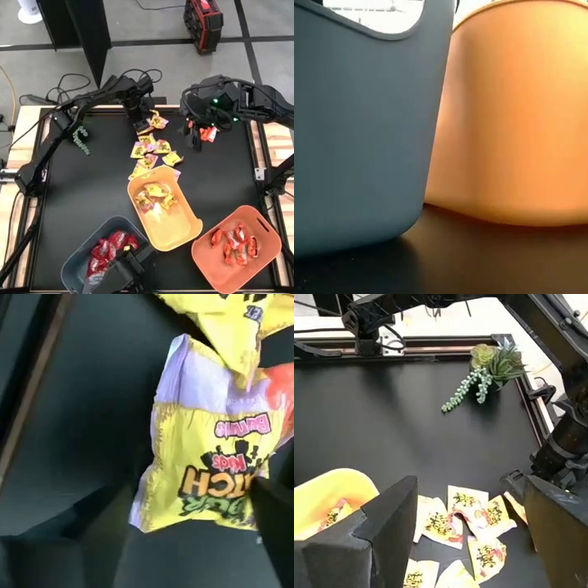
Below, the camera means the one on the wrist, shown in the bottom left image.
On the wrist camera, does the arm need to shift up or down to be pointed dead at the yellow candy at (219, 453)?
up
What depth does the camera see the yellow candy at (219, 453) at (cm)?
9.4
